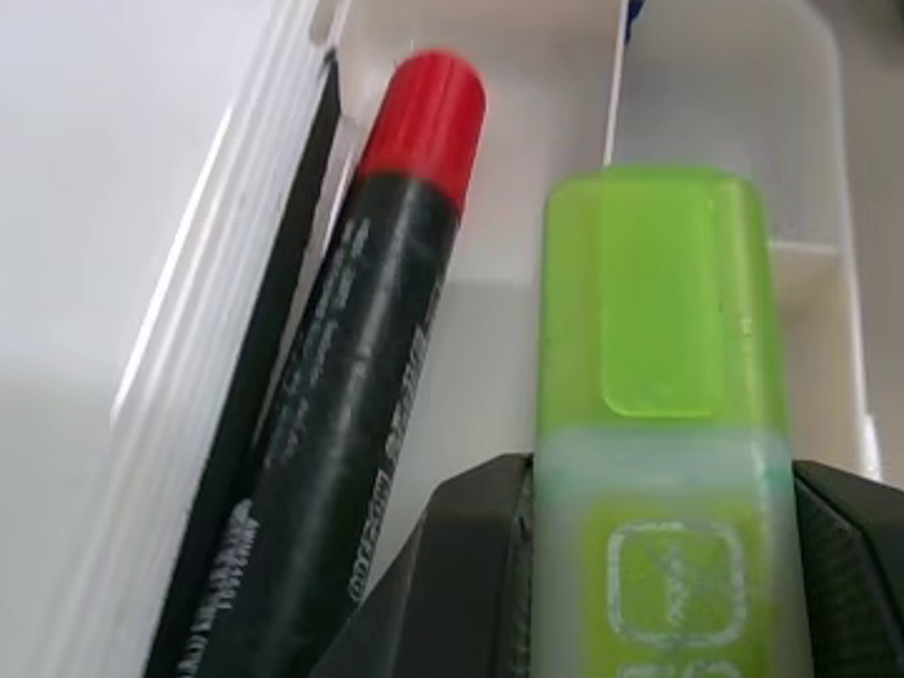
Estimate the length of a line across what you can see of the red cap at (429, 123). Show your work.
True size: about 1.7 cm
Edges: (381, 106), (480, 142)
Size in pixels = sqrt((480 - 381)^2 + (142 - 106)^2) = 105 px
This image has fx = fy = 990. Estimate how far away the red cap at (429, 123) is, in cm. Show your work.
Depth = focal length * true size / size in pixels = 990 * 1.7 / 105 = 16.0 cm
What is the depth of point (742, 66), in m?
0.189
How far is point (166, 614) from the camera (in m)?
0.124
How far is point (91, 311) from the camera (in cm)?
12.8
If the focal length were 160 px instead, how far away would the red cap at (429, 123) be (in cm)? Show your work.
Depth = focal length * true size / size in pixels = 160 * 1.7 / 105 = 2.6 cm
